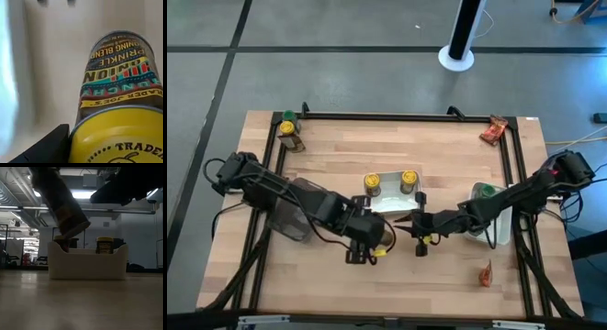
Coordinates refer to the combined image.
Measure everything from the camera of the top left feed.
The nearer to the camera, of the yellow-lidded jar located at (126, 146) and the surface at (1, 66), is the yellow-lidded jar located at (126, 146).
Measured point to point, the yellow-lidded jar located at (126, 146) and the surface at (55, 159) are one inch apart.
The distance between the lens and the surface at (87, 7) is eleven inches.
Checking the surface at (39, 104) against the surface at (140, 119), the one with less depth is the surface at (140, 119).
